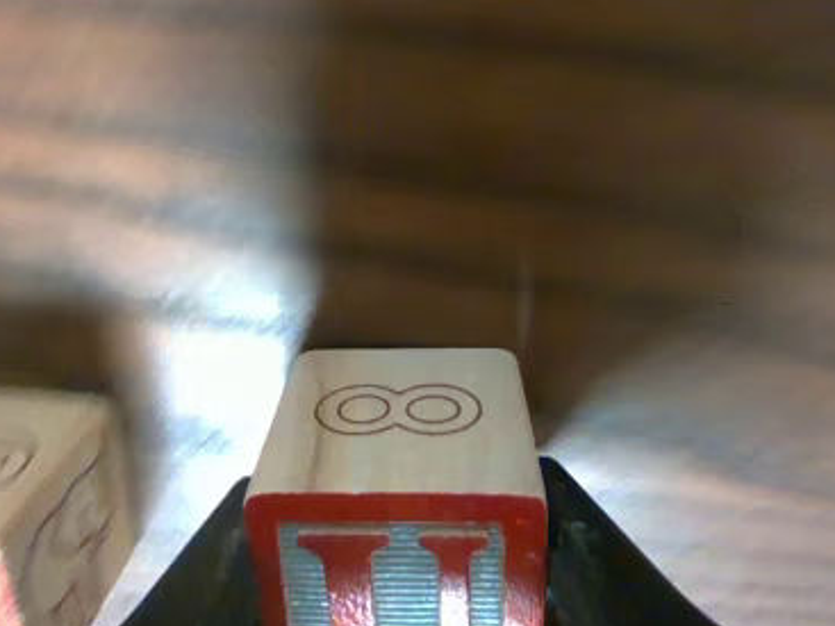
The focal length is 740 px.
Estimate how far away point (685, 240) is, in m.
0.091
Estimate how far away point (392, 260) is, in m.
0.097
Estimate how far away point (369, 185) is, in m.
0.093
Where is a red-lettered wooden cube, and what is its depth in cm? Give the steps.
Position in the image: (397, 492)
Opposite edges: (246, 512), (544, 512)
Size in pixels = 544 - 246 = 298 px
Physical size ≈ 3.1 cm
Distance from the camera = focal length × physical size / size in pixels = 740 × 3.1 / 298 = 7.7 cm
